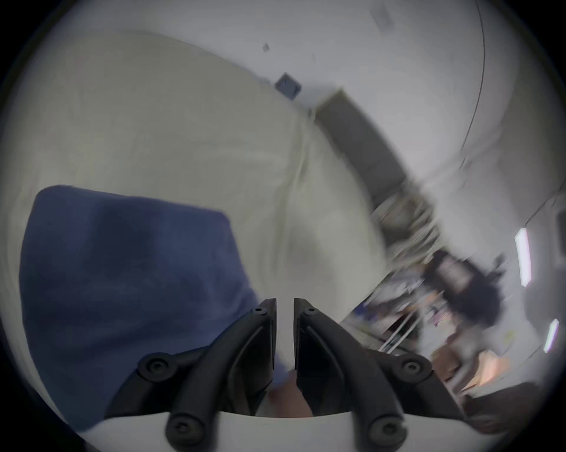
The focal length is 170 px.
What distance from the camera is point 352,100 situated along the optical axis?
3.537 feet

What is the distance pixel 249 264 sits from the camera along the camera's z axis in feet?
0.663

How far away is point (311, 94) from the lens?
0.976 m

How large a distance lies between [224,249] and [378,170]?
2.868ft

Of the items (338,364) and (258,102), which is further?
(258,102)

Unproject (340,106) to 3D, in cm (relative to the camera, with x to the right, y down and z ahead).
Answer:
(38.3, -81.5, 90.8)

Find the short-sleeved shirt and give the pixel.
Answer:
(123, 274)

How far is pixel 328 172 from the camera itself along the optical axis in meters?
0.592

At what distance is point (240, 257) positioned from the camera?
0.632 feet

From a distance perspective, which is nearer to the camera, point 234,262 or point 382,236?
point 234,262

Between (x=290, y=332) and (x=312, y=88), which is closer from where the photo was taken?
(x=290, y=332)

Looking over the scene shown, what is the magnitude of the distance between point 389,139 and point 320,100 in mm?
1197

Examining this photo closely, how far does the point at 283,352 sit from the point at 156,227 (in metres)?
0.213

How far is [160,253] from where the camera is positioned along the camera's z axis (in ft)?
0.403

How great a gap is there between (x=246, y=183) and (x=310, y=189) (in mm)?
211

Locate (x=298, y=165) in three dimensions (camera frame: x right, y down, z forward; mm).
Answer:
(38, -159, 416)

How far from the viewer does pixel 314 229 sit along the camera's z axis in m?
0.361

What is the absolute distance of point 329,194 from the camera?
20.10 inches
